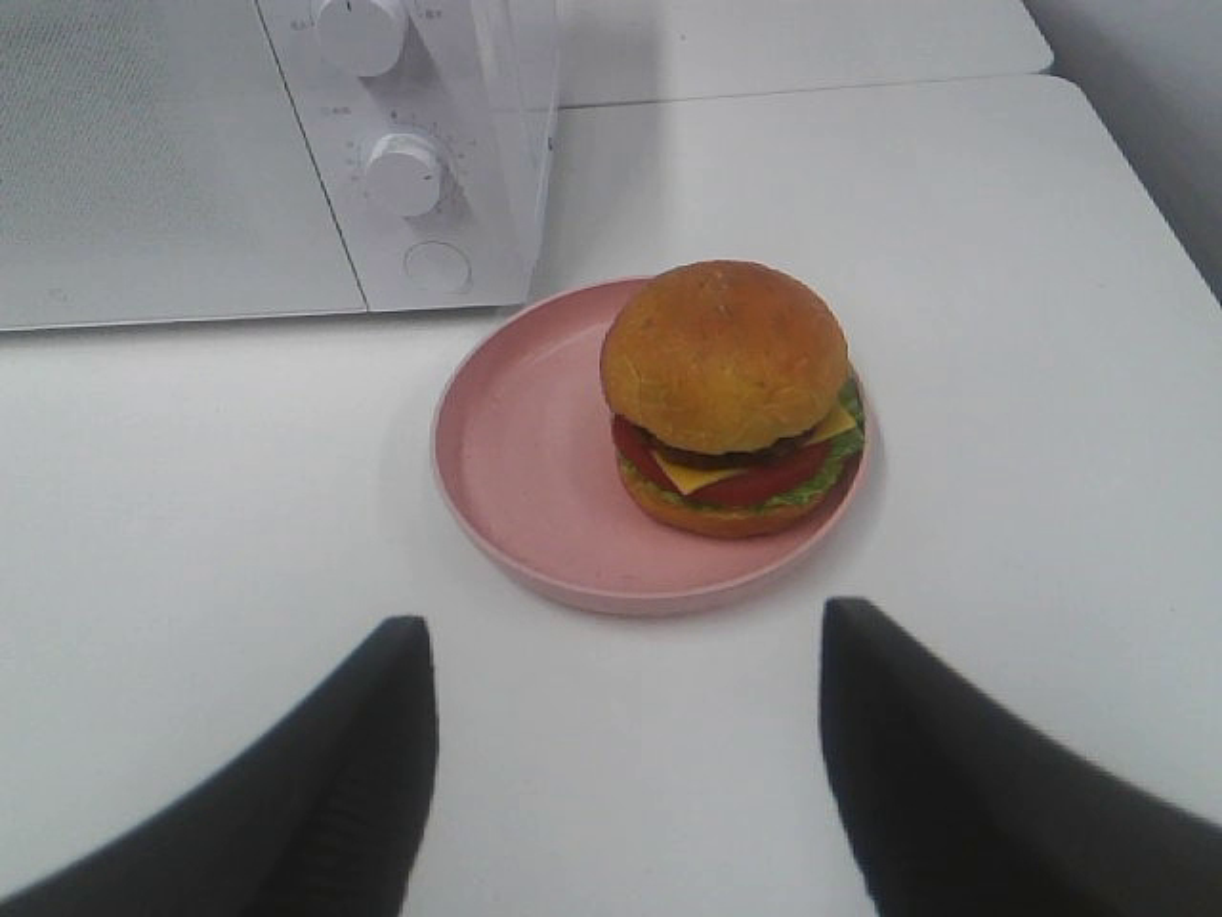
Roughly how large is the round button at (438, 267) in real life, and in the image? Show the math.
Actual size: about 3.4 cm
Edge pixels: (405, 267), (468, 267)
Size in pixels = 468 - 405 = 63 px
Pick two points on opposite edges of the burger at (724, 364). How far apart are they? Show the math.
Actual size: about 11.6 cm
Edge pixels: (705, 263), (758, 533)
Size in pixels = sqrt((758 - 705)^2 + (533 - 263)^2) = 275 px
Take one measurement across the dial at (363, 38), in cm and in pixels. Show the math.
Actual size: about 3.6 cm
Edge pixels: (317, 38), (403, 38)
Size in pixels = 403 - 317 = 86 px
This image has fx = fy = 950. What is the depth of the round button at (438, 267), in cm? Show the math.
Depth = focal length * actual size / size in pixels = 950 * 3.4 / 63 = 51.3 cm
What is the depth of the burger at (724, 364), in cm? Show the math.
Depth = focal length * actual size / size in pixels = 950 * 11.6 / 275 = 40.1 cm
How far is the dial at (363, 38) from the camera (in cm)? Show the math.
Depth = focal length * actual size / size in pixels = 950 * 3.6 / 86 = 39.8 cm
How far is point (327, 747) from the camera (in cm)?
8.5
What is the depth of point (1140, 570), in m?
0.405
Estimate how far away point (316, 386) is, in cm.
52.8
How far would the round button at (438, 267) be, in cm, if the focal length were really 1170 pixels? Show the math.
Depth = focal length * actual size / size in pixels = 1170 * 3.4 / 63 = 63.1 cm
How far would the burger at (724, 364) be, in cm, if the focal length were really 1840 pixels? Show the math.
Depth = focal length * actual size / size in pixels = 1840 * 11.6 / 275 = 77.6 cm
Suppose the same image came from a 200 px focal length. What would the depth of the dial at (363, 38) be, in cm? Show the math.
Depth = focal length * actual size / size in pixels = 200 * 3.6 / 86 = 8.4 cm
